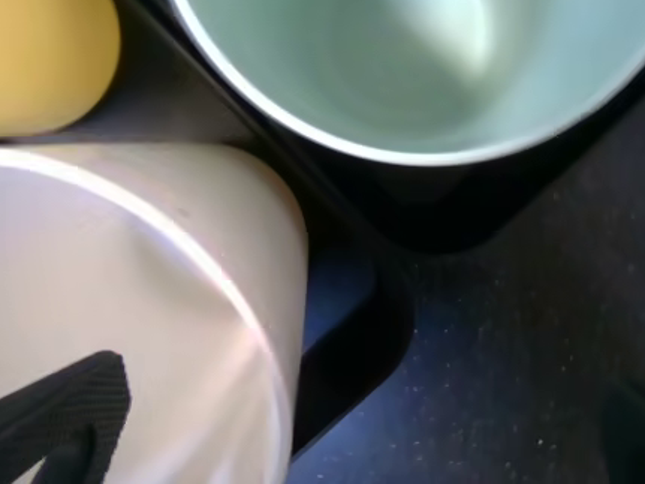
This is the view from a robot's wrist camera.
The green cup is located 0.09 m from the end effector's fingertips.
